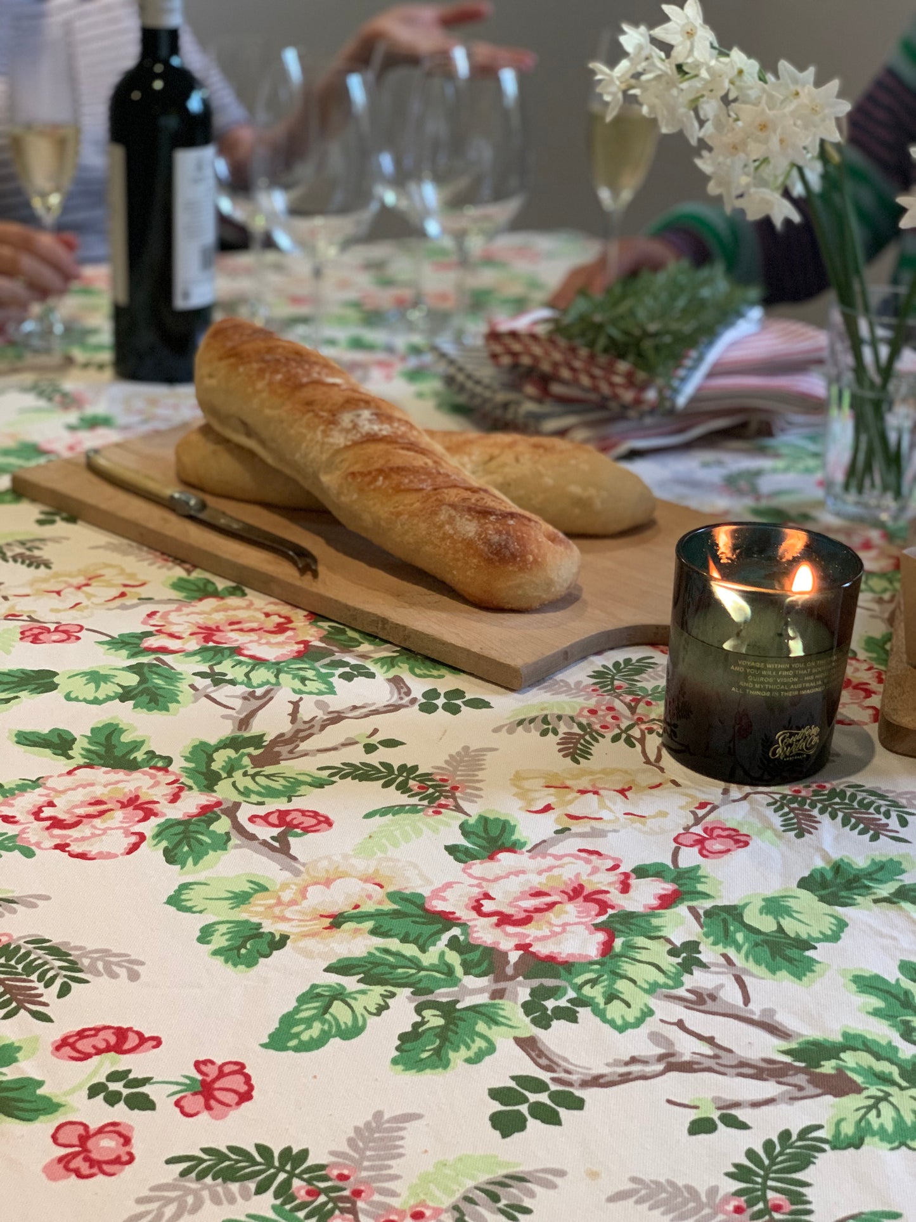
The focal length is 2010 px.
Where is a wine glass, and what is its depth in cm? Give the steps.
Position in the image: (43, 136)
Edges: (38, 9), (48, 351)
Apparent size = sqrt((48 - 38)^2 + (351 - 9)^2) = 342 px
Physical size: about 23.6 cm
Distance from the camera = focal length * physical size / apparent size = 2010 * 23.6 / 342 = 138.7 cm
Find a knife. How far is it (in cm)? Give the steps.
Position in the image: (198, 511)
Edges: (85, 457), (316, 565)
Apparent size = sqrt((316 - 85)^2 + (565 - 457)^2) = 255 px
Physical size: about 14.3 cm
Distance from the camera = focal length * physical size / apparent size = 2010 * 14.3 / 255 = 112.7 cm
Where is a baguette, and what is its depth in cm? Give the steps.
Position in the image: (482, 457)
Edges: (179, 465), (651, 494)
Apparent size = sqrt((651 - 179)^2 + (494 - 465)^2) = 473 px
Physical size: about 26.8 cm
Distance from the camera = focal length * physical size / apparent size = 2010 * 26.8 / 473 = 113.9 cm
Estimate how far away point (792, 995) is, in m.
0.823
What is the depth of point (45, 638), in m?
1.027
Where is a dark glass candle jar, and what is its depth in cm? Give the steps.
Position in the image: (759, 650)
Edges: (739, 782), (773, 526)
Apparent size = sqrt((773 - 739)^2 + (782 - 526)^2) = 258 px
Physical size: about 12.0 cm
Distance from the camera = focal length * physical size / apparent size = 2010 * 12.0 / 258 = 93.5 cm
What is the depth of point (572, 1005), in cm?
81.5
